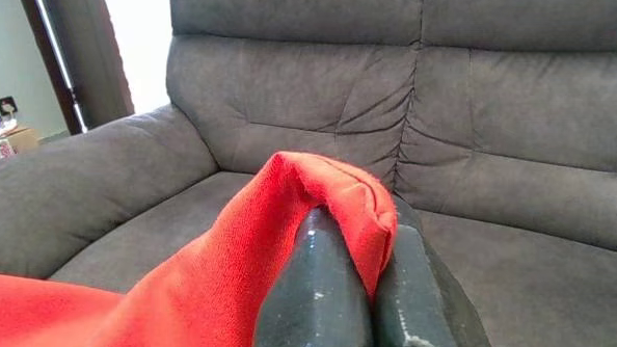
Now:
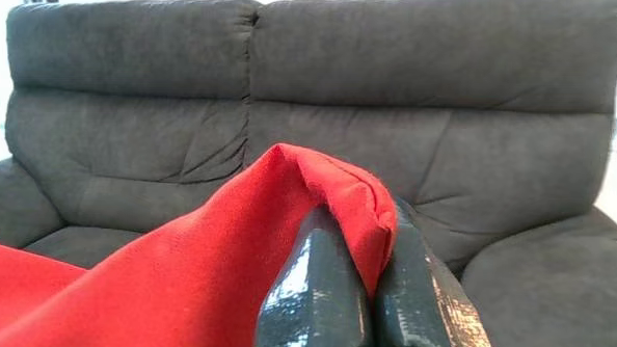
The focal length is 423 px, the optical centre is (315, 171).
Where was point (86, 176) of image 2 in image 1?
[242, 123]
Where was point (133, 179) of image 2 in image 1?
[289, 128]
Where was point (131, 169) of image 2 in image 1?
[288, 118]
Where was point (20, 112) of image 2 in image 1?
[181, 58]
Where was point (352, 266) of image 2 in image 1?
on the gripper
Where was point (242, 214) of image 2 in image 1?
moved
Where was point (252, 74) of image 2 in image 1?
[427, 15]
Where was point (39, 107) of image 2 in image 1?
[199, 53]
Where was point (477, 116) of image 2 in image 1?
out of view
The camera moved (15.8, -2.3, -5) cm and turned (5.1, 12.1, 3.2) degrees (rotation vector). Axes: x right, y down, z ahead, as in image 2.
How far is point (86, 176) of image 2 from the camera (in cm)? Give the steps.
In image 1: (242, 123)
Lens distortion: small
With the camera's turn undone = (242, 123) rotated by (-5.1, -12.1, -3.2) degrees = (144, 166)
Shift in x = 144 - 86 = 58 px
Pixels from centre = 144 - 315 = -171 px
Depth = (focal length * move right - pixels from centre * move ahead) / shift = (423 * 15.8 - (-171) * (-5)) / 58 = (6683.4 - 855) / 58 = 5828.4 / 58 = 100.5 cm
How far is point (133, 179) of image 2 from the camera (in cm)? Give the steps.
In image 1: (289, 128)
Lens distortion: small
With the camera's turn undone = (289, 128) rotated by (-5.1, -12.1, -3.2) degrees = (196, 169)
Shift in x = 196 - 133 = 63 px
Pixels from centre = 196 - 315 = -119 px
Depth = (focal length * move right - pixels from centre * move ahead) / shift = (423 * 15.8 - (-119) * (-5)) / 63 = (6683.4 - 595) / 63 = 6088.4 / 63 = 96.6 cm
